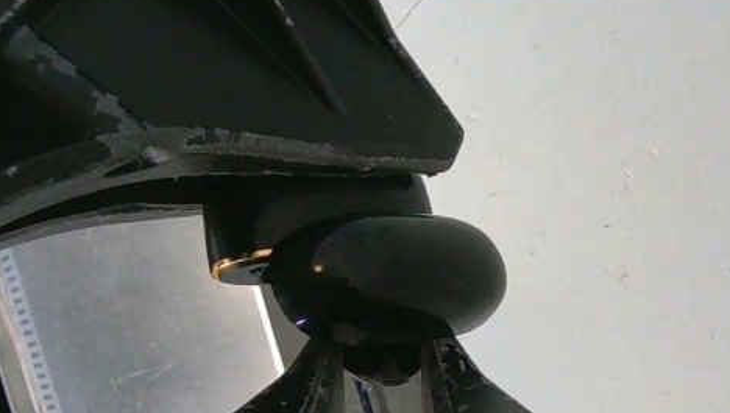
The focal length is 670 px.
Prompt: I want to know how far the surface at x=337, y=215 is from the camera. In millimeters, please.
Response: Roughly 123mm

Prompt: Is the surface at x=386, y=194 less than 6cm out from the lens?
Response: No

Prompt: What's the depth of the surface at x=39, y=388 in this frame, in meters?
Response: Roughly 0.666m

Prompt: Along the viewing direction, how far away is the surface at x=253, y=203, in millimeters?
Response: Roughly 124mm

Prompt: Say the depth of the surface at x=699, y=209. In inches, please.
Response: Roughly 10.4in

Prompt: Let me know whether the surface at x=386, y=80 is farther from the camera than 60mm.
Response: Yes

